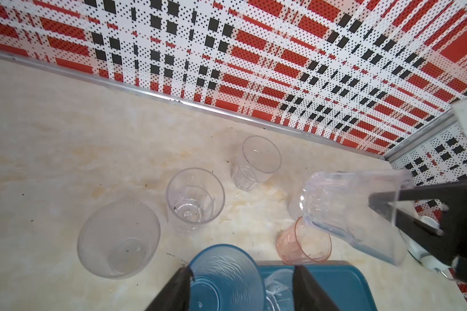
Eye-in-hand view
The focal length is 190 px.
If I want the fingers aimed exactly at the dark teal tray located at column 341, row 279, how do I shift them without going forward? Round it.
Shift 20 cm to the right and 28 cm down.

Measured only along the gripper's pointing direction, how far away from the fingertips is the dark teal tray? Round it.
19 cm from the fingertips.

